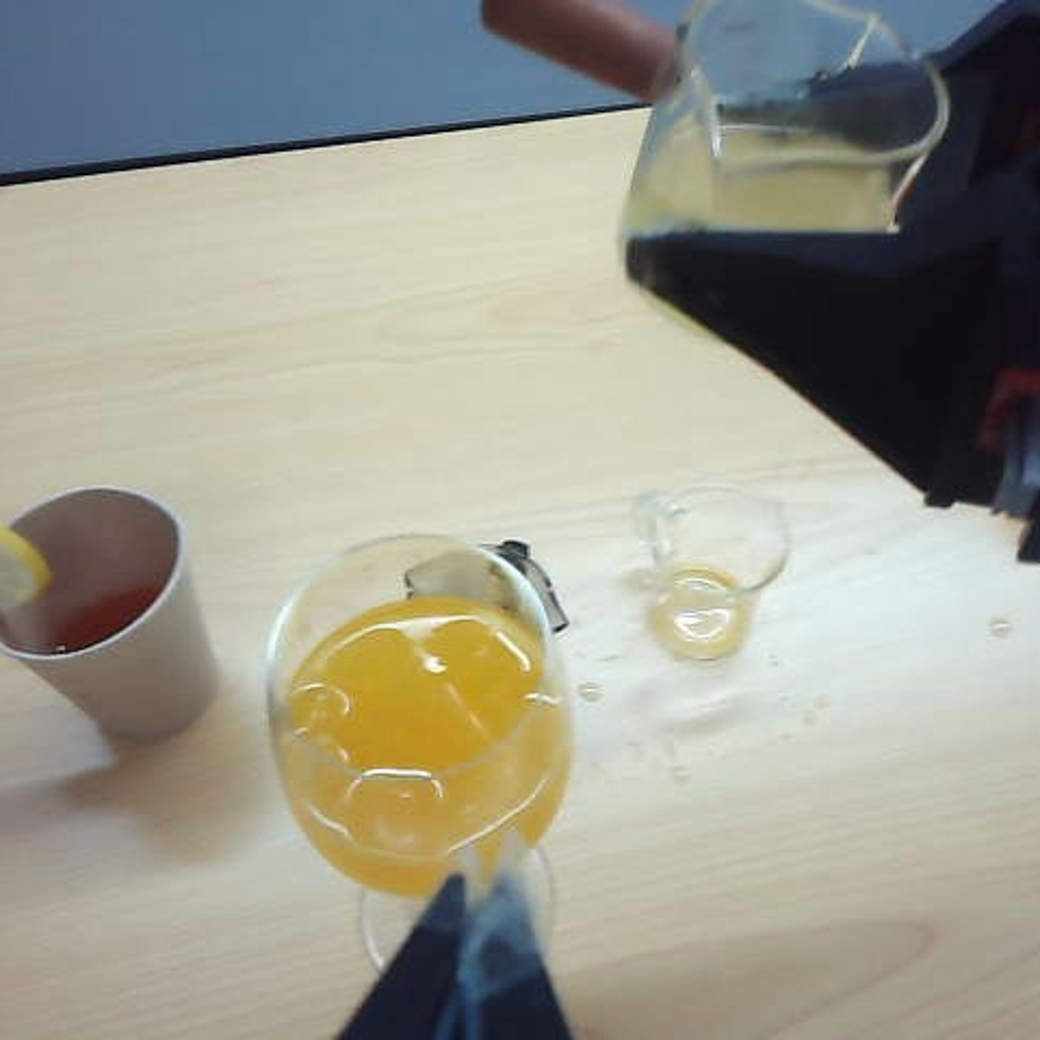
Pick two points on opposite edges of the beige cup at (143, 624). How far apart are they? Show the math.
Physical size: about 10.3 cm
Edge pixels: (13, 525), (218, 681)
Size in pixels = sqrt((218 - 13)^2 + (681 - 525)^2) = 258 px
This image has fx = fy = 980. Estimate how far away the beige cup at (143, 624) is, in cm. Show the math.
Depth = focal length * physical size / size in pixels = 980 * 10.3 / 258 = 39.1 cm
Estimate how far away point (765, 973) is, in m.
0.37
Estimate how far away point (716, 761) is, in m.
0.42
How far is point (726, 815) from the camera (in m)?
0.41
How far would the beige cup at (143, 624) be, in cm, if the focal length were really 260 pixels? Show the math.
Depth = focal length * physical size / size in pixels = 260 * 10.3 / 258 = 10.4 cm
